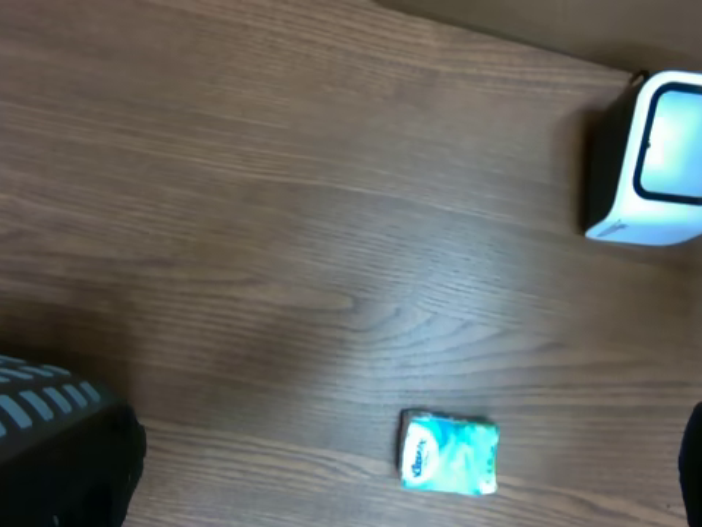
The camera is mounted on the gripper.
Could you estimate how far the teal packet at column 449, row 450 is from the camera?
a. 20 cm
b. 36 cm
Answer: b
Estimate, in the real 3D scene, the distance from the surface at column 228, row 382 to the teal packet at column 449, row 450.
a. 18 cm
b. 32 cm
Answer: a
Find the depth of the surface at column 391, row 37.
a. 22 cm
b. 41 cm
Answer: b
Give the depth of the surface at column 340, row 451 relative to the camera.
a. 82 cm
b. 176 cm
c. 38 cm
Answer: c
please estimate depth for the surface at column 391, row 208
a. 19 cm
b. 40 cm
Answer: b
